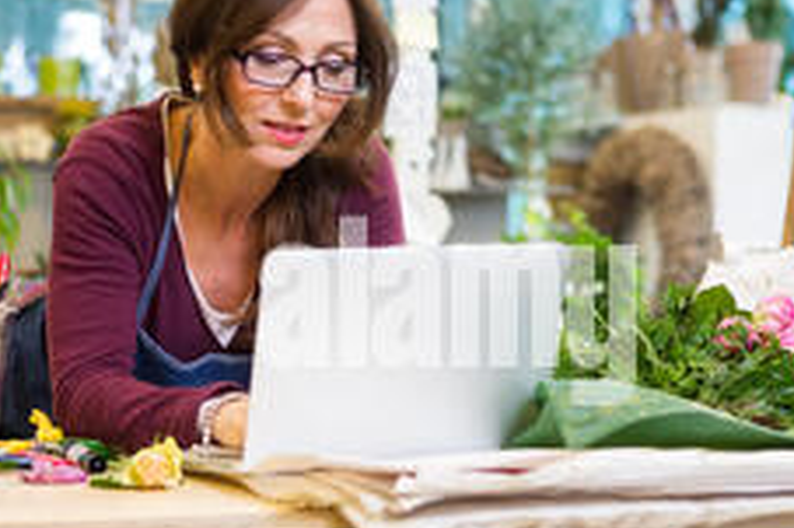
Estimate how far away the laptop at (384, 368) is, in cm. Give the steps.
Opposite edges: (253, 358), (559, 347)
Actual size ≈ 24.1 cm
Size in pixels = √((559 - 253)² + (358 - 347)²) = 306 px
Focal length ≈ 1720 px
Depth = focal length · actual size / size in pixels = 1720 · 24.1 / 306 = 135.5 cm
